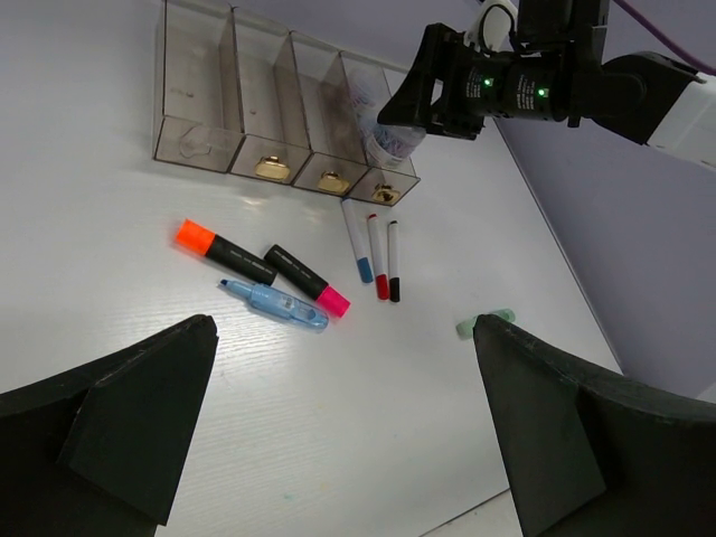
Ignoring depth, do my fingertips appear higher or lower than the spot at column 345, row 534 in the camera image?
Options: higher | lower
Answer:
higher
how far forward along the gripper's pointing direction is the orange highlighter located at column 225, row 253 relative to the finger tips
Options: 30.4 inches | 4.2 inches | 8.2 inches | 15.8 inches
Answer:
8.2 inches
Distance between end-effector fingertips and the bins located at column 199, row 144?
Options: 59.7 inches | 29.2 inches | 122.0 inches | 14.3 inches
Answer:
14.3 inches
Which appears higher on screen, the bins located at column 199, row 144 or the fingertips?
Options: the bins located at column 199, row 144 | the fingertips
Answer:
the bins located at column 199, row 144
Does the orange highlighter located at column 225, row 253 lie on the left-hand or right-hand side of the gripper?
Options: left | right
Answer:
left
